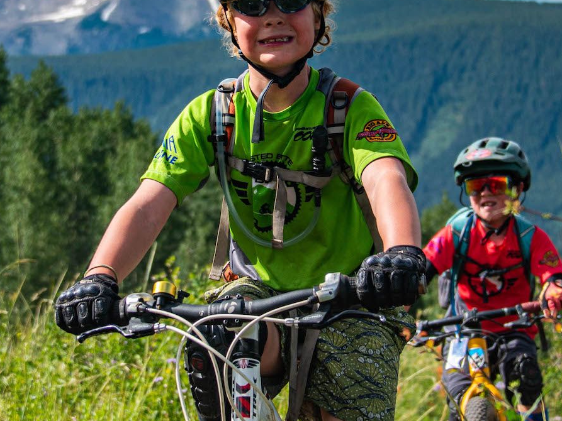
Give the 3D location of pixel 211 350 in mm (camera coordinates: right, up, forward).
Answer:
(-166, -331, 2560)

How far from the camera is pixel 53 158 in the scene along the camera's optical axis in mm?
67105

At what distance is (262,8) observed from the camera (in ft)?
10.7

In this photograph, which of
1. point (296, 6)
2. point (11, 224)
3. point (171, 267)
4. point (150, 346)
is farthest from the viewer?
point (11, 224)

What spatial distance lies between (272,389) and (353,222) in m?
0.58

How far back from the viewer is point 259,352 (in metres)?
2.79

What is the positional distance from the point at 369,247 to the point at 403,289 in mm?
863

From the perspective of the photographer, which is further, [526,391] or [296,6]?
[526,391]

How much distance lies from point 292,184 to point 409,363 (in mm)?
5883

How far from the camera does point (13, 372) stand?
208 inches

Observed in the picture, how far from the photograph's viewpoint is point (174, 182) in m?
3.36

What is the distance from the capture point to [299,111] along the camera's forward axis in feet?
10.9

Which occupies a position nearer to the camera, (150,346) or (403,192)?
(403,192)

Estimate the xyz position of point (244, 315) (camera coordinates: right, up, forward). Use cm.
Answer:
(-9, -25, 261)

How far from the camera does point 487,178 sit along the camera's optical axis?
18.6ft

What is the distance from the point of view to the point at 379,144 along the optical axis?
3.19 meters

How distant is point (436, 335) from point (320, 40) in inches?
81.6

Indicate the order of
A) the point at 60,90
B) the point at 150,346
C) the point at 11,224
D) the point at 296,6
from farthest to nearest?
the point at 60,90 > the point at 11,224 > the point at 150,346 > the point at 296,6

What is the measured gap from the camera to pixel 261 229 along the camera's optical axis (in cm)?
338

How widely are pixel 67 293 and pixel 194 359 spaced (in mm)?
504

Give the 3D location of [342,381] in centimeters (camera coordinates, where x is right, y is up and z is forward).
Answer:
(18, -49, 312)

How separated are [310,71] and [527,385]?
2.77m
